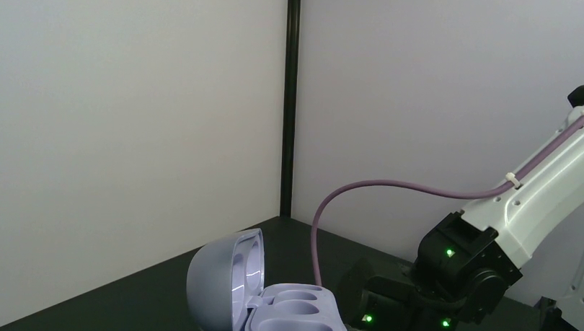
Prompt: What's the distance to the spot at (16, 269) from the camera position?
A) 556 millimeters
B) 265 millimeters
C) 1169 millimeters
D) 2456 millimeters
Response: A)

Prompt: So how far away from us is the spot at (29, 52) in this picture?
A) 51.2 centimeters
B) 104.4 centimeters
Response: A)

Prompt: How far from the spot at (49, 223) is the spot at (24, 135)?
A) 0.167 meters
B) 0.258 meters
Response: A)

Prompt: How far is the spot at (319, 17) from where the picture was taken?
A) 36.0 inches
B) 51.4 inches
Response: A)

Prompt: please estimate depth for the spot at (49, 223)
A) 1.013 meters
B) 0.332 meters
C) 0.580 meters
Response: C)

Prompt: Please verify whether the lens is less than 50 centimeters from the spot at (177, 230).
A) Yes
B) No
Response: B)

